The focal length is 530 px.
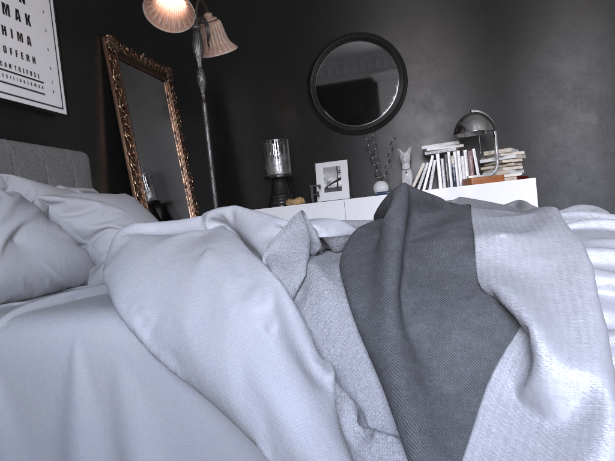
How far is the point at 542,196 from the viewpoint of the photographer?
4639mm

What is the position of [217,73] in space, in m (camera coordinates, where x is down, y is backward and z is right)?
(-1.63, -5.19, -0.88)

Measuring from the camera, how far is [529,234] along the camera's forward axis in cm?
111

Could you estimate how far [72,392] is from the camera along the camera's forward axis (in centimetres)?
129

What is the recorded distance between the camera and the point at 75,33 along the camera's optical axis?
344 cm

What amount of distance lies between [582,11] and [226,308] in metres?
4.65

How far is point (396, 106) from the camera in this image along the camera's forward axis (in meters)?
4.80

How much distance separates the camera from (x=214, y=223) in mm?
1653

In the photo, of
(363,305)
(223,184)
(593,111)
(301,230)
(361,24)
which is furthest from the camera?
(223,184)

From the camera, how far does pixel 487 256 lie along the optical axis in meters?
1.08

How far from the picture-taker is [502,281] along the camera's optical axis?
3.29 feet

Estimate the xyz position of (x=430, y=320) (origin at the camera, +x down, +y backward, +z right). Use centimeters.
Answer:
(15, -101, 23)

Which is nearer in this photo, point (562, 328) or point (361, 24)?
point (562, 328)

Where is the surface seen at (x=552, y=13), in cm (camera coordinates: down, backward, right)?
(-194, -454, 208)

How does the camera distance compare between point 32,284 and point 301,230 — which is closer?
point 301,230

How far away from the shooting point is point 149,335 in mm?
1229

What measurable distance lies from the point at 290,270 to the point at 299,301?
0.29ft

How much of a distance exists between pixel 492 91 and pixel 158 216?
120 inches

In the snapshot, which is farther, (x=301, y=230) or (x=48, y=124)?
(x=48, y=124)

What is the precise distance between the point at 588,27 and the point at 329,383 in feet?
15.4

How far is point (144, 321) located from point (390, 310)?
591mm

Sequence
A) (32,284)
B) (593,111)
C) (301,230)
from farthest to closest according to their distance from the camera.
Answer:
(593,111)
(32,284)
(301,230)

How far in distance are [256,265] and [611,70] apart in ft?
14.5
